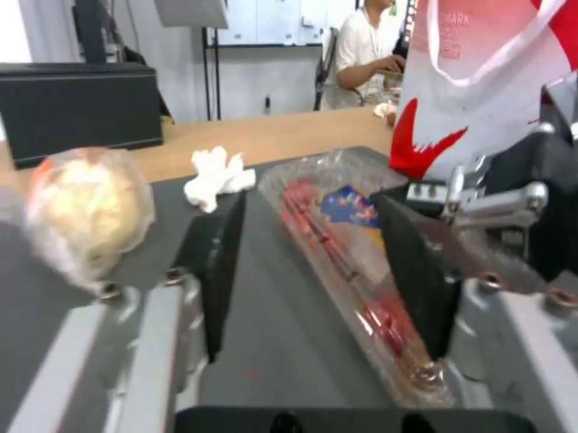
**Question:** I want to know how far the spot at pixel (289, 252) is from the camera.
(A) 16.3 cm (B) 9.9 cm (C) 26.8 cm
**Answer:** (C) 26.8 cm

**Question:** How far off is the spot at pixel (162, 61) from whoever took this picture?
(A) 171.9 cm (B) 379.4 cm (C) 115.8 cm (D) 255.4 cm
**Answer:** (D) 255.4 cm

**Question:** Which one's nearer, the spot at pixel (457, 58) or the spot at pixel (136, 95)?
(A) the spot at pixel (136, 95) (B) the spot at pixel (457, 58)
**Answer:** (B) the spot at pixel (457, 58)

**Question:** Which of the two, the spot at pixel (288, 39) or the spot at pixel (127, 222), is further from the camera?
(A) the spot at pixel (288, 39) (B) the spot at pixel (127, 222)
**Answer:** (A) the spot at pixel (288, 39)

